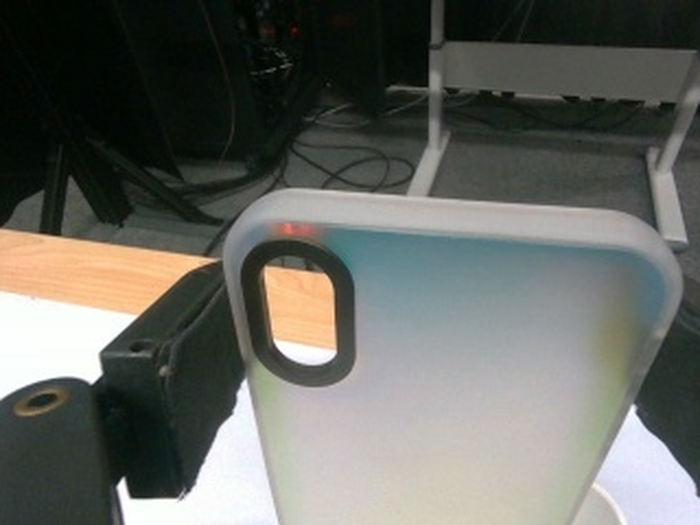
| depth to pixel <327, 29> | 172 centimetres. |
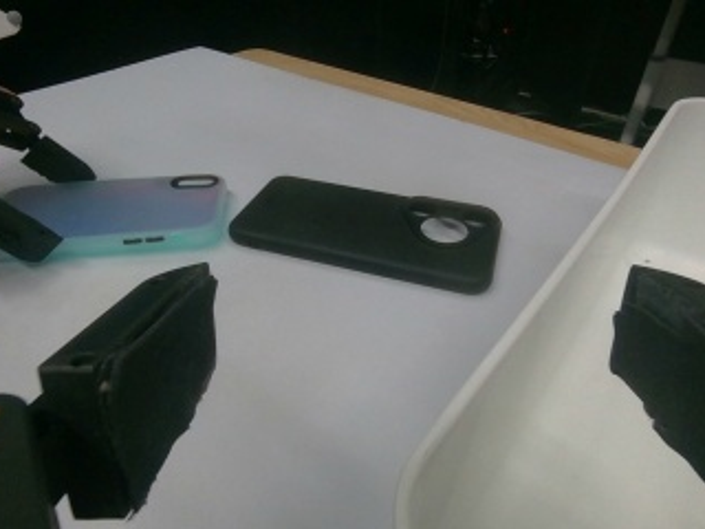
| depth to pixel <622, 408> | 20 centimetres. |
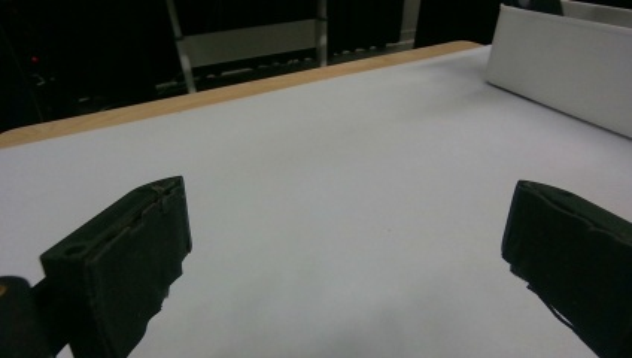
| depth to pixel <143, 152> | 30 centimetres. |
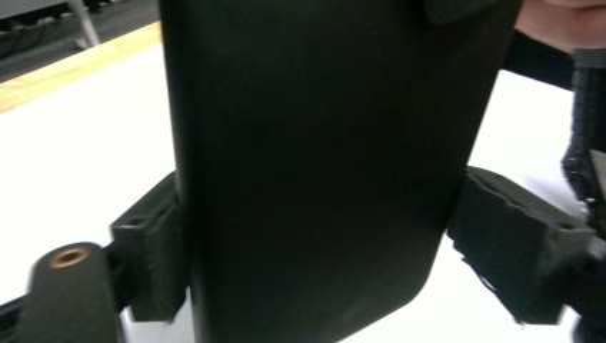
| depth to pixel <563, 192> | 28 centimetres. |
